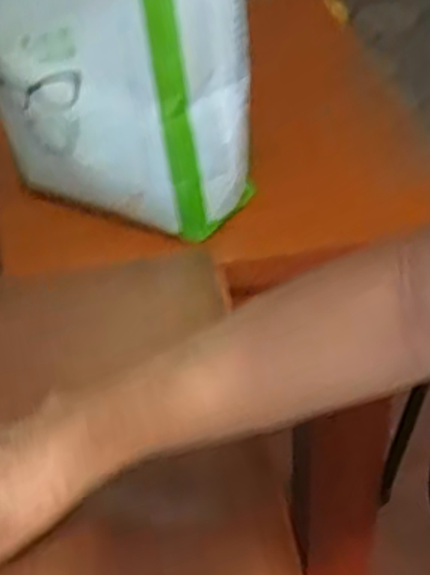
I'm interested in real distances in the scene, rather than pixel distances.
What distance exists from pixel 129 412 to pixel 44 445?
45 mm

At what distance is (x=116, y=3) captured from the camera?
2.099ft

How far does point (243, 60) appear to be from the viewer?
653mm

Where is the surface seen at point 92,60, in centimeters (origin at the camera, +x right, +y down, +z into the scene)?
(-9.2, -16.9, 63.5)

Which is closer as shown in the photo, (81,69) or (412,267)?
(412,267)

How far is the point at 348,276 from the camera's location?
446 mm

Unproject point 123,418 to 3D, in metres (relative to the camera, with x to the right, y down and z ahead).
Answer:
(-0.045, 0.065, 0.411)

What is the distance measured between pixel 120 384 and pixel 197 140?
289 mm

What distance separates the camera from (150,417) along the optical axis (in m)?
0.417

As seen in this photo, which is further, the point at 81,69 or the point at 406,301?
the point at 81,69

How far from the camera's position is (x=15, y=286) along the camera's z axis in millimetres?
648

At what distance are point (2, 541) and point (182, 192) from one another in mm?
338

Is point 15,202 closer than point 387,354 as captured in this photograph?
No

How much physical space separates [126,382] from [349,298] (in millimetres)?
121

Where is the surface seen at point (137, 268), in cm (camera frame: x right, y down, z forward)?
(-6.1, -1.5, 65.9)

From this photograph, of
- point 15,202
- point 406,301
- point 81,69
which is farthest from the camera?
point 15,202

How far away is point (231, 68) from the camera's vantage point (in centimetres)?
65.5

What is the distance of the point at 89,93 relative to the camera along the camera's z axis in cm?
64.5

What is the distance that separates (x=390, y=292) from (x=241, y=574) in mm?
168

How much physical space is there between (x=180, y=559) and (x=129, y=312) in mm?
241

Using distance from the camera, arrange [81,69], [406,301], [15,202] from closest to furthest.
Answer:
[406,301] → [81,69] → [15,202]

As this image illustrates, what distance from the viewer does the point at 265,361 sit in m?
0.431

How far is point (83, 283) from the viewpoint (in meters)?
0.652
